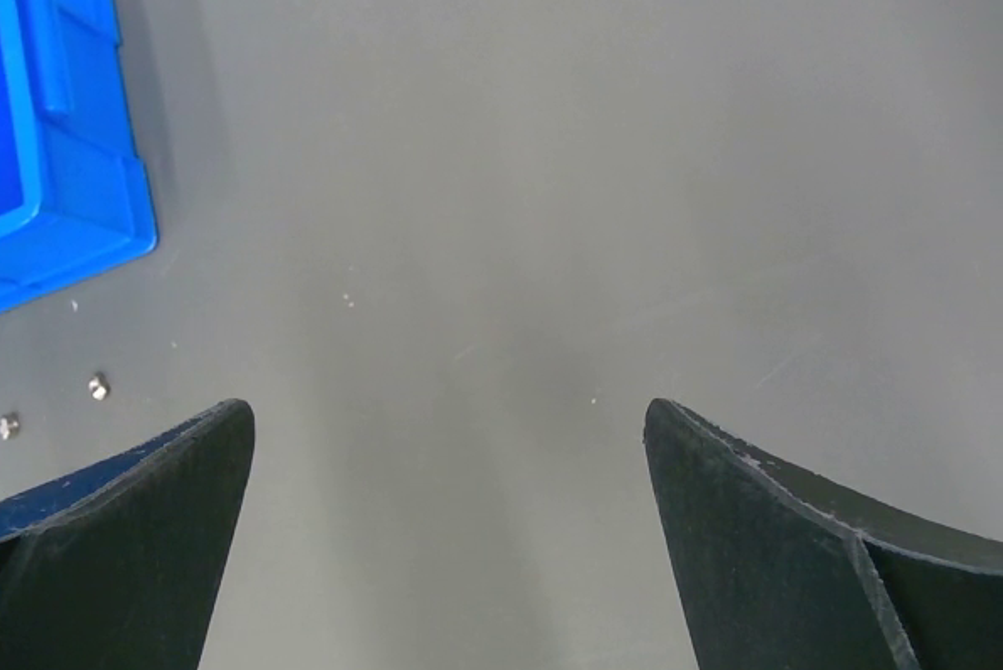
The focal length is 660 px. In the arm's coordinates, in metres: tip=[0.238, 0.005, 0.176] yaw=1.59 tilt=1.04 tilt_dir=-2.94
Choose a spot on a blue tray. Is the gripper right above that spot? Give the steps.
Blue tray: at (37, 203)
Spot straight below the gripper: (555, 416)
Offset right in the image ≈ -0.221 m
Offset up in the image ≈ 0.094 m
Image right, in the arm's axes = (cos(yaw), sin(yaw)) = (cos(1.59), sin(1.59)) = (-0.019, 1.000)
Image up, in the arm's axes = (-sin(yaw), cos(yaw)) = (-1.000, -0.019)
Move = offset right · image right + offset up · image up = -0.221 · (-0.019, 1.000) + 0.094 · (-1.000, -0.019) = (-0.090, -0.223) m
Target = tip + move = (0.238, 0.005) + (-0.090, -0.223) = (0.148, -0.218) m
Length of the move = √((-0.090)² + (-0.223)²) = 0.240 m
Lined up (within 0.02 m)? 0.240 ≥ 0.02, so no
